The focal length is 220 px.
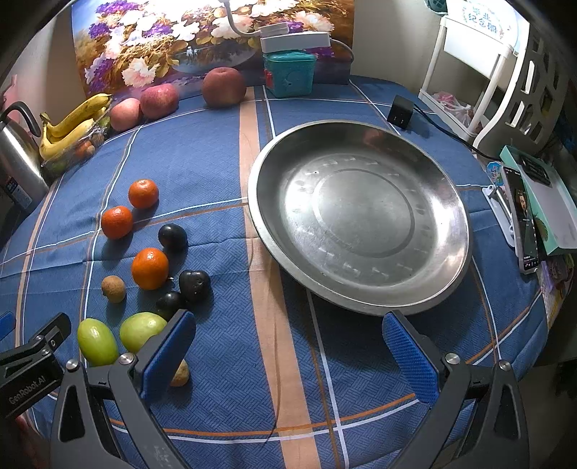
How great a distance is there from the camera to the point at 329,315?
0.562 feet

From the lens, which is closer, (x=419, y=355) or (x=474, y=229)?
(x=419, y=355)

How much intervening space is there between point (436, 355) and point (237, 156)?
0.883 feet

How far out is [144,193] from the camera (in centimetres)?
19.8

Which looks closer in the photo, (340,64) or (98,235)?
(98,235)

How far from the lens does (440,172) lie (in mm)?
214

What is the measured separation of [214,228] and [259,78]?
0.358 metres

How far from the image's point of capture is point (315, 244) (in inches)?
7.91

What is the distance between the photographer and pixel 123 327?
131mm

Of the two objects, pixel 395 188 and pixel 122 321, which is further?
pixel 395 188

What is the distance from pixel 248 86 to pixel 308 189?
31.6 cm

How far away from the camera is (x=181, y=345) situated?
88 millimetres

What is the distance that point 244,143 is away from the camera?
0.858ft

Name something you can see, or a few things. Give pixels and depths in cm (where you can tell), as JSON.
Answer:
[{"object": "charger", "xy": [400, 114], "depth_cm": 28.4}, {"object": "big empty steel basin", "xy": [361, 217], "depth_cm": 21.7}, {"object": "small yellowish fruit", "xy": [179, 373]}, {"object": "phone", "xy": [523, 220]}, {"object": "green fruit", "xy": [141, 330], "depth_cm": 12.7}]

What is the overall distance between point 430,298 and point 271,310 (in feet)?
0.420

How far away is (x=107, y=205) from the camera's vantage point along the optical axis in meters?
0.220

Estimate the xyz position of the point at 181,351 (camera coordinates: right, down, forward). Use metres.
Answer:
(-0.050, 0.048, 0.087)

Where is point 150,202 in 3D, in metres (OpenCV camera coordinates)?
(-0.152, -0.050, 0.207)
